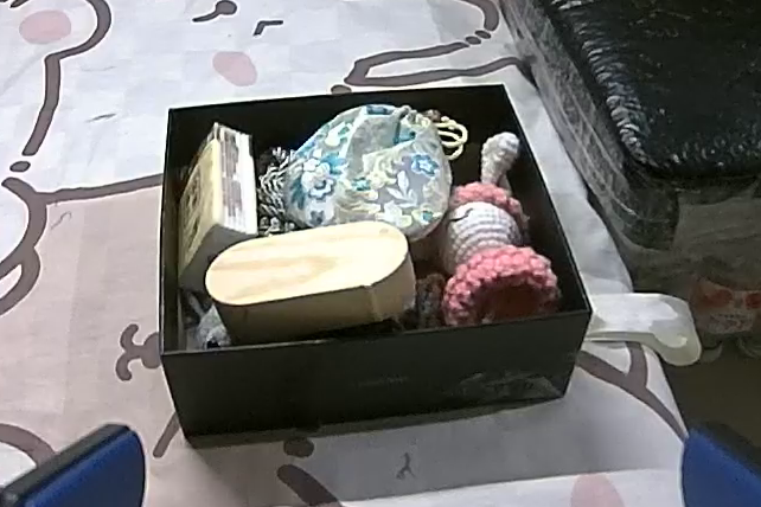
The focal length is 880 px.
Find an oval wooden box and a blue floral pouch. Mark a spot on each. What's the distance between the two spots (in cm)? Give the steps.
Oval wooden box: pixel (311, 281), depth ≈ 38.5 cm
Blue floral pouch: pixel (373, 165), depth ≈ 46.3 cm
Offset across the image ≈ 6.0 cm
Depth offset = 46.3 - 38.5 = 7.8 cm
Total distance = √(offset across the image² + depth offset²) = √(6.0² + 7.8²) = 9.8 cm
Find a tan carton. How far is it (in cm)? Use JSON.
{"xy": [219, 194], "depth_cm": 44.2}
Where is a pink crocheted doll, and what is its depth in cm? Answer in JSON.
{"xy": [498, 254], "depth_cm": 42.9}
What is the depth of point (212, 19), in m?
0.68
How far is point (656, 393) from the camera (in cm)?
46.9
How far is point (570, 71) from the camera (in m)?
0.56
